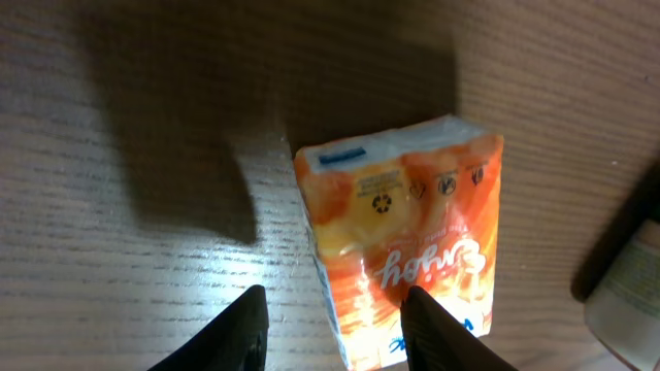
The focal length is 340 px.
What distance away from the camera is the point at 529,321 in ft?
0.571

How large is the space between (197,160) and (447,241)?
73mm

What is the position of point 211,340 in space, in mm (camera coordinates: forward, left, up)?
(65, 23, -30)

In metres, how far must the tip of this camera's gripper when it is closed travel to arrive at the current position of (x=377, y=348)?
0.023

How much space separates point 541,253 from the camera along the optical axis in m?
0.154

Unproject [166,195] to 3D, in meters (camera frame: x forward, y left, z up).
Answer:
(0.094, 0.047, -0.003)

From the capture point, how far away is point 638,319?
0.139 metres

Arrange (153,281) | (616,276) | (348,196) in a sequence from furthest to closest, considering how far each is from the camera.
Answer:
1. (616,276)
2. (153,281)
3. (348,196)

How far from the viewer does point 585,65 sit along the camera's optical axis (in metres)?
0.118

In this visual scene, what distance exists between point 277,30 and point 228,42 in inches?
0.51

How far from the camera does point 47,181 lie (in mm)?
85

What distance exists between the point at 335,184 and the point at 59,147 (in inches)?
2.73

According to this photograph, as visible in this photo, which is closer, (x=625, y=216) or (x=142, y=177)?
(x=142, y=177)

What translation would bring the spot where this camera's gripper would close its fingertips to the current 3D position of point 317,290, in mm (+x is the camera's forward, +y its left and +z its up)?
(28, 5, -5)

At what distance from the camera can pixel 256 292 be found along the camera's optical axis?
94 mm

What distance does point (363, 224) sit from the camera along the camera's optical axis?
0.273 feet

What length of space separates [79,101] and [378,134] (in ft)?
0.257

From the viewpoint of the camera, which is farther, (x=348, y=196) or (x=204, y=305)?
(x=204, y=305)

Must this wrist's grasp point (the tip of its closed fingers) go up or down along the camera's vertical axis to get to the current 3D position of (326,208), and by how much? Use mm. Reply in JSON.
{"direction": "up", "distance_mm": 28}

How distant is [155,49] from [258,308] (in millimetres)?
72

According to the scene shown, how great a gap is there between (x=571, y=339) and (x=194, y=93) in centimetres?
23.7

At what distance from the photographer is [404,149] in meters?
0.089

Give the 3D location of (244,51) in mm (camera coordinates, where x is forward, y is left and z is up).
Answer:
(86, 22, 35)

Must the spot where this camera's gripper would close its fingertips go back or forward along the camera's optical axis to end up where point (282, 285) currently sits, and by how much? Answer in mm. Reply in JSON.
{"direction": "forward", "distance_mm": 23}

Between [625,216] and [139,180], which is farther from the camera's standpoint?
[625,216]

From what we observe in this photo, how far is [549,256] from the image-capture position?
0.514 ft

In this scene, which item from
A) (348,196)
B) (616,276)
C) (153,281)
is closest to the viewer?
(348,196)
